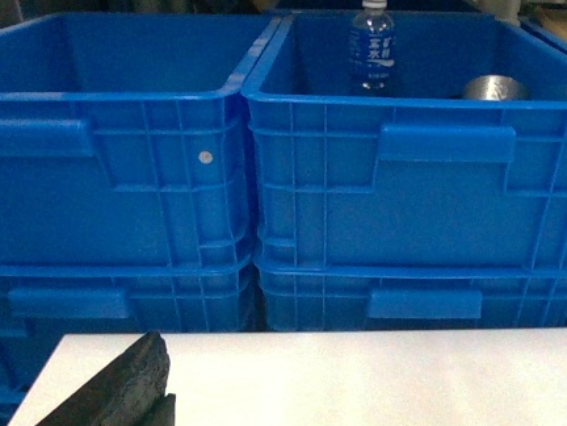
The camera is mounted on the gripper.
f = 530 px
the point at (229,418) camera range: 40.2 centimetres.
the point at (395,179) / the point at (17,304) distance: 35.0 centimetres.
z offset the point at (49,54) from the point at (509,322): 24.0 centimetres.
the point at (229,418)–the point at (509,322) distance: 27.8 centimetres.
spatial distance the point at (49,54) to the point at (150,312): 41.1 centimetres.
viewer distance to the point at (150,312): 50.4 centimetres.
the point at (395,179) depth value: 42.5 centimetres.
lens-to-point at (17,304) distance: 49.7 centimetres.
